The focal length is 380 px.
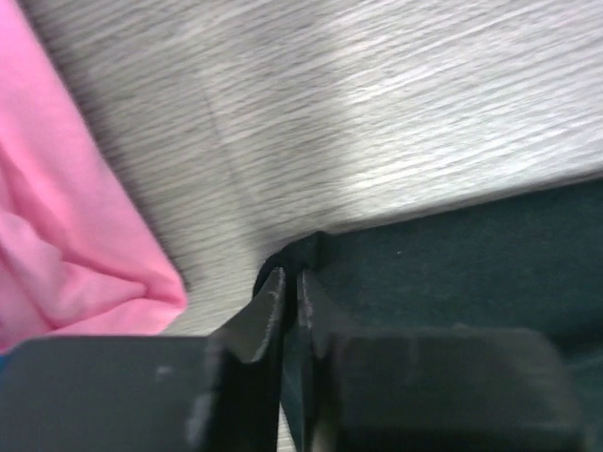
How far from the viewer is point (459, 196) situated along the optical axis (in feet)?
0.453

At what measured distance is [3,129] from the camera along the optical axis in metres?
0.117

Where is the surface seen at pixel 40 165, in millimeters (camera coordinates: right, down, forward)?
(-86, -20, 123)

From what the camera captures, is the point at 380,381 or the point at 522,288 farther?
the point at 522,288

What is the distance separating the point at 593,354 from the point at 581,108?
0.102 meters

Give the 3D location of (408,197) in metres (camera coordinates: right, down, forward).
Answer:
(0.040, -0.010, 0.139)

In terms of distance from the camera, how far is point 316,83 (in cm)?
12.5

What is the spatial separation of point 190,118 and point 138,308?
7.5 centimetres

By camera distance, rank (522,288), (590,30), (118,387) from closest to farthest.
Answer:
(118,387)
(590,30)
(522,288)

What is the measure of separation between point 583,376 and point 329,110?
6.14 inches

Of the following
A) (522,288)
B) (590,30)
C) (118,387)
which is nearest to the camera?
(118,387)

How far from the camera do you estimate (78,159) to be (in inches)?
5.03

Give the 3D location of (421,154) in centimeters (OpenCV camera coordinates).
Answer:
(4.3, -2.5, 13.3)

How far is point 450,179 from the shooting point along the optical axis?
136 mm

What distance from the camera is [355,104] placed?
12.7 centimetres

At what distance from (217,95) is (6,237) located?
0.261 ft

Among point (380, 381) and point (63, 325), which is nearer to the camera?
point (380, 381)

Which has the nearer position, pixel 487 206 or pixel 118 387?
pixel 118 387

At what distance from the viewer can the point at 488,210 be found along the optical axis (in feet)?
0.455

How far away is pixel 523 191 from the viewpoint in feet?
0.446

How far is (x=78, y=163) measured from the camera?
12.8 centimetres

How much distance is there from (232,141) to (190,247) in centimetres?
4.7

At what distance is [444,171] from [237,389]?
0.114 m
